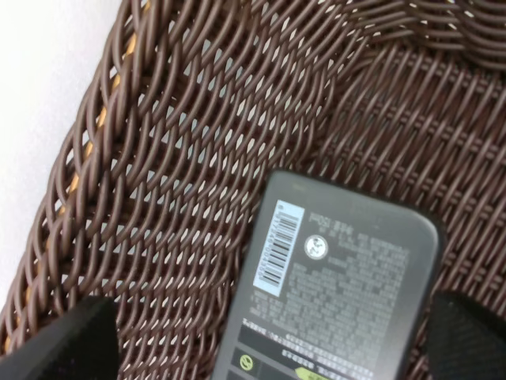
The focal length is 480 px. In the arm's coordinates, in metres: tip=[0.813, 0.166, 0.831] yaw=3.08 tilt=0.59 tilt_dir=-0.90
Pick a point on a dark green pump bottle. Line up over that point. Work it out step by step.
Dark green pump bottle: pixel (340, 277)
Spot straight below the gripper: (320, 283)
Gap right in the picture ≈ 0.007 m
Gap up in the picture ≈ 0.002 m
Picture right, in the arm's axes = (cos(yaw), sin(yaw)) = (cos(3.08), sin(3.08)) = (-0.998, 0.062)
Picture up, in the arm's axes = (-sin(yaw), cos(yaw)) = (-0.062, -0.998)
Move = gap right * picture right + gap up * picture up = 0.007 * (-0.998, 0.062) + 0.002 * (-0.062, -0.998) = (-0.007, -0.002) m
New position = tip + move = (0.813, 0.166) + (-0.007, -0.002) = (0.806, 0.164) m
Distance to move = sqrt((-0.007)^2 + (-0.002)^2) = 0.007 m
Lined up before the move (within 0.02 m)? 0.007 < 0.02, so yes
